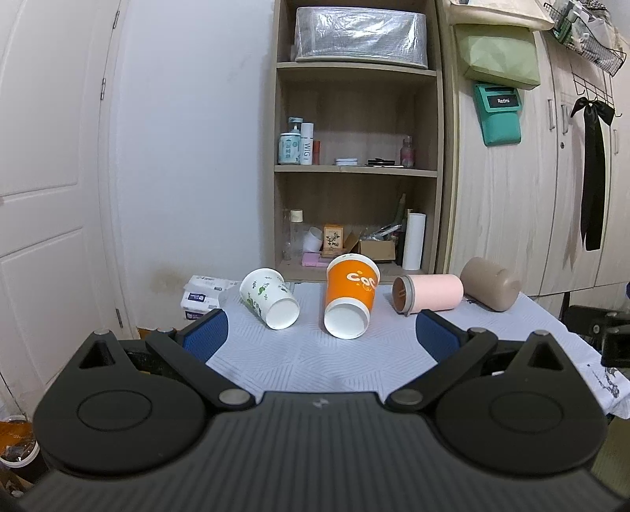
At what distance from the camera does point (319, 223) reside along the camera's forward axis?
43.23 inches

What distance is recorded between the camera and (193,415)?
0.162 ft

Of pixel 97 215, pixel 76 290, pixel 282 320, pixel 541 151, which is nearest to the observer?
pixel 282 320

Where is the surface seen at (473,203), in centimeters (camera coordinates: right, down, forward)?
(42.7, -10.8, 72.7)

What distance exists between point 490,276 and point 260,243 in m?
0.93

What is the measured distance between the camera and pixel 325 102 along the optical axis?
0.99 metres

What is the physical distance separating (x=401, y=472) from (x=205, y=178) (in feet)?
4.11

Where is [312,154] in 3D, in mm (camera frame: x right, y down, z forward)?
(-18, -264, 857)

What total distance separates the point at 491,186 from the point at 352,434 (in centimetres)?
84.3

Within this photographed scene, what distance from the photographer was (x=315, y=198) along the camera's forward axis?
107.5 cm

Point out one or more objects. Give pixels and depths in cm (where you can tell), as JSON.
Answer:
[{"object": "white door", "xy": [50, 197]}, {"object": "pink tumbler", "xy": [428, 293], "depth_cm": 43.4}, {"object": "white cloth-covered table", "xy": [315, 358], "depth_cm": 33.7}, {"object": "tan tumbler", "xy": [490, 287], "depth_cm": 44.2}, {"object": "white leaf-print paper cup", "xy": [269, 297], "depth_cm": 39.5}]

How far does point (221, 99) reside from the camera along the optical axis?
106.7 cm

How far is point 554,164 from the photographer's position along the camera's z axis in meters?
0.68

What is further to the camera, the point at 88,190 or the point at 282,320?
the point at 88,190

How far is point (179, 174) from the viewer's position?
3.755 ft

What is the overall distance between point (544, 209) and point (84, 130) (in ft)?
5.74

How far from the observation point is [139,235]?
1.21 meters

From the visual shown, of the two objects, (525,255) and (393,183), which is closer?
(525,255)
